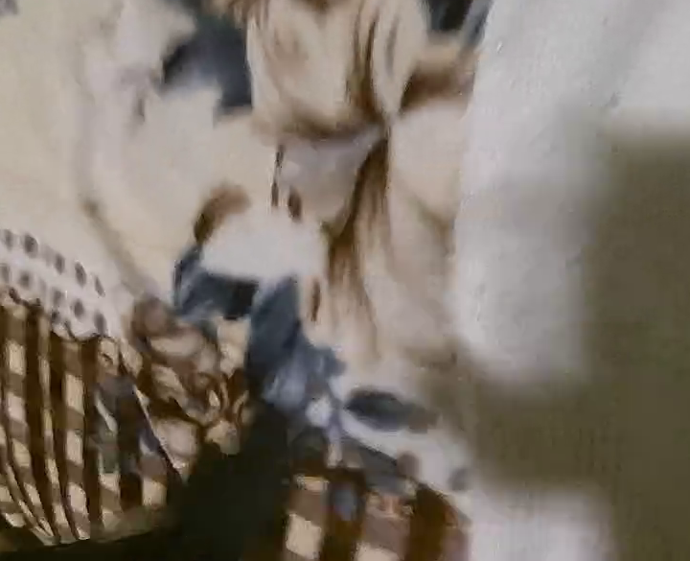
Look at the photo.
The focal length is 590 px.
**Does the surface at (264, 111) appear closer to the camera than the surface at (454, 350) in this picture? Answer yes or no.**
no

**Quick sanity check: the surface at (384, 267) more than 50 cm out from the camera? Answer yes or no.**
no

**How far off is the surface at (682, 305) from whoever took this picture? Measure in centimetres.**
18.3 cm

